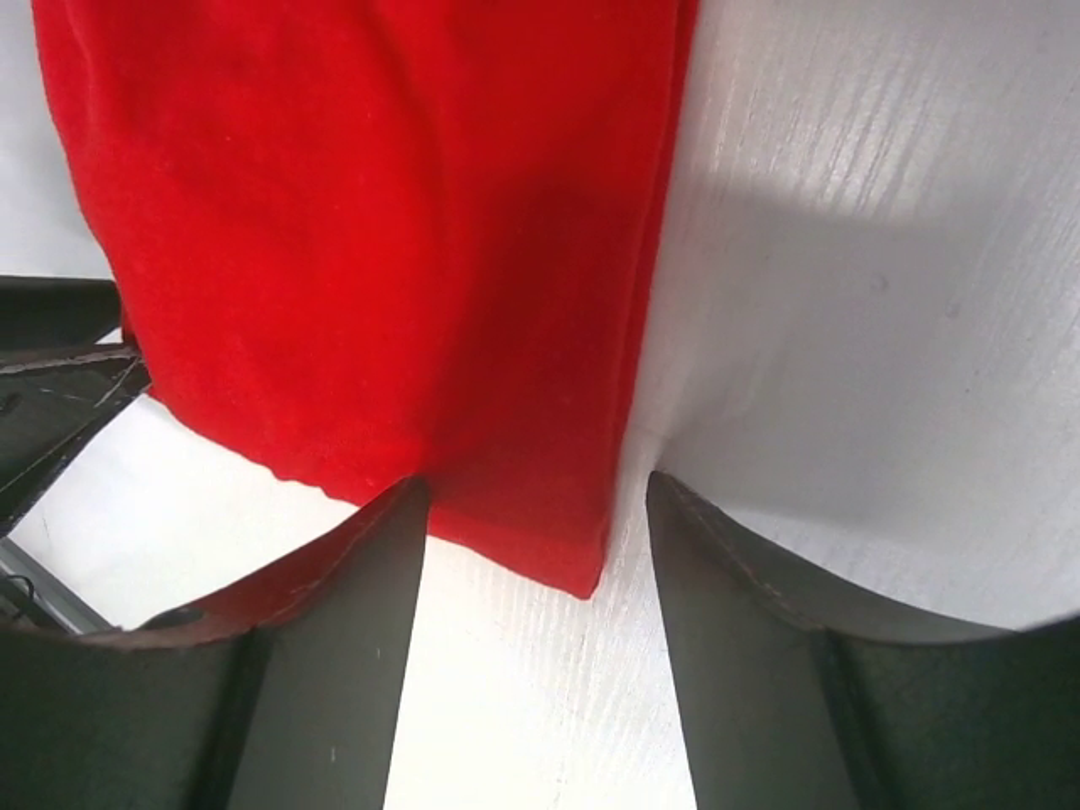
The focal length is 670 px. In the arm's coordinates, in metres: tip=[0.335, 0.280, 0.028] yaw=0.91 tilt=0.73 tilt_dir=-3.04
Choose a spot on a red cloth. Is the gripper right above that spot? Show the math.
Red cloth: pixel (373, 218)
Where the gripper would land: (549, 475)
Offset right in the picture ~ -0.035 m
Offset up in the picture ~ 0.056 m
Picture right, in the arm's axes = (cos(yaw), sin(yaw)) = (cos(0.91), sin(0.91)) = (0.614, 0.790)
Picture up, in the arm's axes = (-sin(yaw), cos(yaw)) = (-0.790, 0.614)
Move = offset right * picture right + offset up * picture up = -0.035 * (0.614, 0.790) + 0.056 * (-0.790, 0.614) = (-0.066, 0.007) m
New position = tip + move = (0.335, 0.280) + (-0.066, 0.007) = (0.269, 0.287) m
Distance to move = sqrt((-0.066)**2 + 0.007**2) = 0.066 m
Lined up (within 0.02 m)? 0.066 >= 0.02, so no
